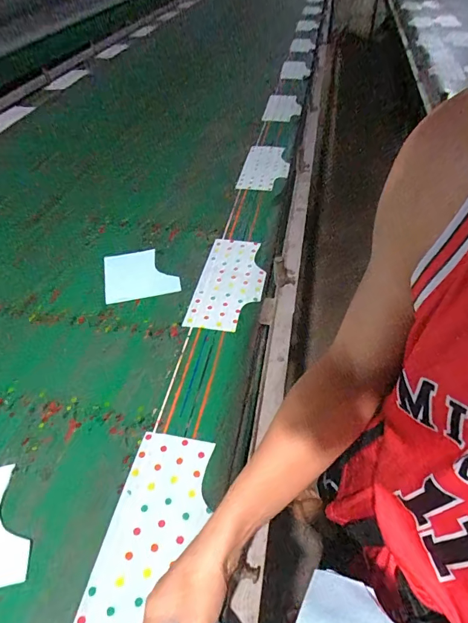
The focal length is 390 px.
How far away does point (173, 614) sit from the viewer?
34.5 cm

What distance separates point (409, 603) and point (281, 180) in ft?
3.33

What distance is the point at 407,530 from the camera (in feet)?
1.33

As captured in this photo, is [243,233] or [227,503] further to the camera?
[243,233]

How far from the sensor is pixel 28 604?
1.433 ft

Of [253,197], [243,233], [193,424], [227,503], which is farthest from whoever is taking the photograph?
[253,197]

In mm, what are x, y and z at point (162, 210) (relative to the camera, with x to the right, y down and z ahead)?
(-197, -274, 1083)

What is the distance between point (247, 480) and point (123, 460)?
24.9 centimetres

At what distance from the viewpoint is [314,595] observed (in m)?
0.31

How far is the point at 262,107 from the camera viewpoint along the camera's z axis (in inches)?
62.18

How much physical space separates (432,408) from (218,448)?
338mm

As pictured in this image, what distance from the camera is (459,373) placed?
0.888ft

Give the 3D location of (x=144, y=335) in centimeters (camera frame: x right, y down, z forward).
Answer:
(-16.7, 4.6, 72.9)

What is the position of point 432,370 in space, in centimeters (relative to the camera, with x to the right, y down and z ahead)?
(14.9, 4.5, 29.3)

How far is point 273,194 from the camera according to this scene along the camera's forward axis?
3.593ft

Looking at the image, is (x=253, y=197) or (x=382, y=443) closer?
(x=382, y=443)

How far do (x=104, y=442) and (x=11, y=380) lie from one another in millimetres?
226

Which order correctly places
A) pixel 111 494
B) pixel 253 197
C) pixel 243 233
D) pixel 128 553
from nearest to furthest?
pixel 128 553
pixel 111 494
pixel 243 233
pixel 253 197

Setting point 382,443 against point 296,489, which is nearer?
point 296,489

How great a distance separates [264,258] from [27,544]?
0.67 m

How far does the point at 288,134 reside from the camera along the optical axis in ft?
4.46

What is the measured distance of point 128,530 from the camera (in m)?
0.49

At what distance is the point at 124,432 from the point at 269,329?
0.31 m
